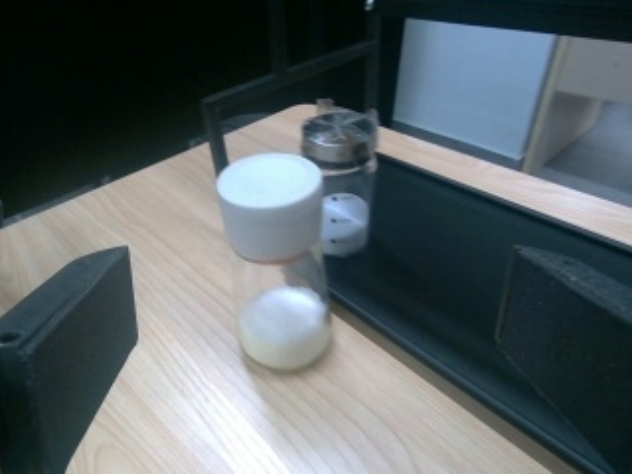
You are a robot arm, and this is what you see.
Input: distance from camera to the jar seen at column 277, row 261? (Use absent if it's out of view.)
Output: About 10.1 inches
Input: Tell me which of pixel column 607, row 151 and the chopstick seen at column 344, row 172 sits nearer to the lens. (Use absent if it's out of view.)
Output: absent
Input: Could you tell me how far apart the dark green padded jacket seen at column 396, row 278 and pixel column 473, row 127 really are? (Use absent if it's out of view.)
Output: absent
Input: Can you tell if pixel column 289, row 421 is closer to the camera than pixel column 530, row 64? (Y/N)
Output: Y
